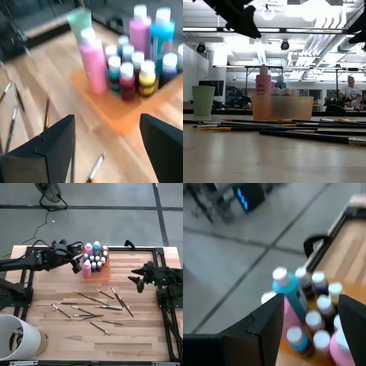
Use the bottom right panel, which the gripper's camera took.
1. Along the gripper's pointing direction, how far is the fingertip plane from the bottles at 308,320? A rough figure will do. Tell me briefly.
About 0.14 meters along the axis.
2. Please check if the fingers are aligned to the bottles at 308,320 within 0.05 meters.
no
